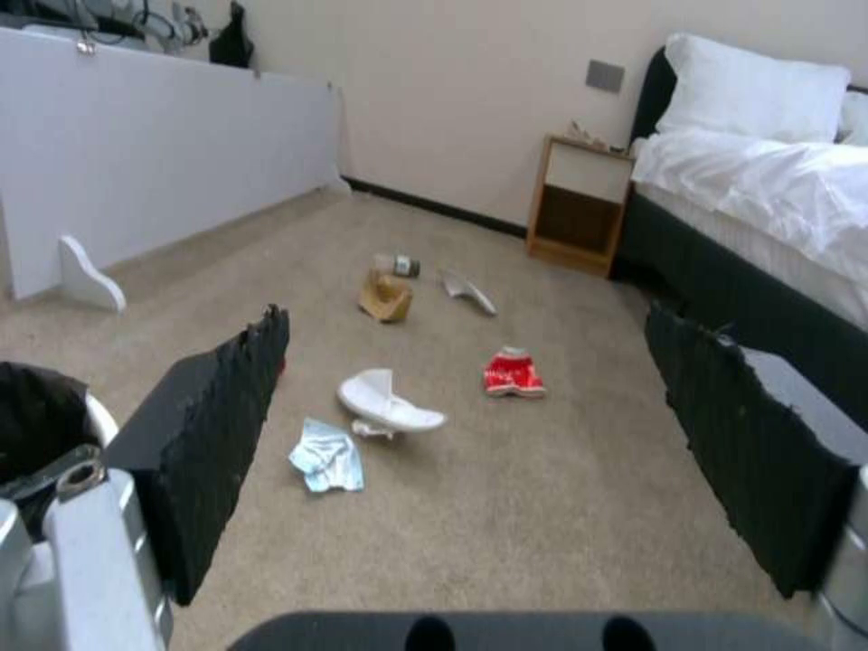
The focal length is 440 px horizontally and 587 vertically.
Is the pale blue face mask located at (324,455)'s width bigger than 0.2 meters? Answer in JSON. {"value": false}
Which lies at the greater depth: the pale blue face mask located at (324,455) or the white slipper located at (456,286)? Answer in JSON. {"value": "white slipper"}
